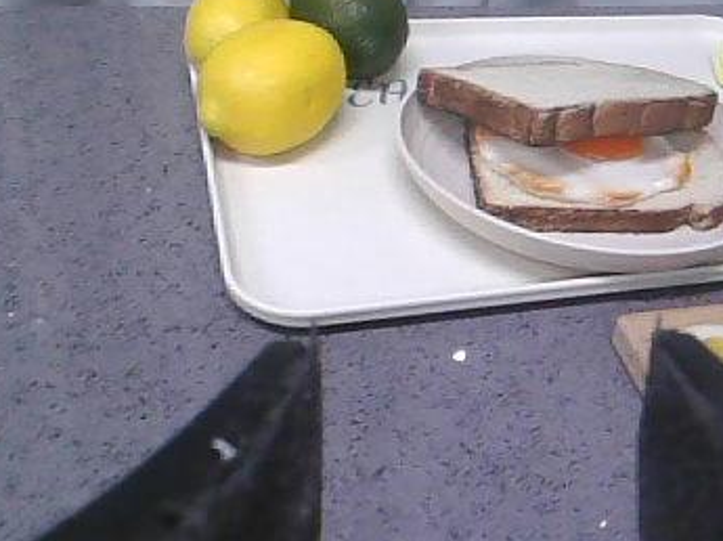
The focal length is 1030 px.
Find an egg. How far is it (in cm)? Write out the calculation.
Pixel: (604, 170)
Endpoints: (489, 163), (690, 175)
Span in the image = sqrt((690 - 489)^2 + (175 - 163)^2) = 201 px
Physical span ≈ 10.3 cm
Distance = focal length * physical span / span in the image = 1030 * 10.3 / 201 = 52.8 cm
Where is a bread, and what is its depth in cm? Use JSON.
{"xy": [539, 101], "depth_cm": 47.6}
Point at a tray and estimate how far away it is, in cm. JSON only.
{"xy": [330, 237], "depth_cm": 47.9}
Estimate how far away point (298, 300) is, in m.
0.438
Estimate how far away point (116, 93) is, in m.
0.563
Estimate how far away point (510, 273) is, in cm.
47.7
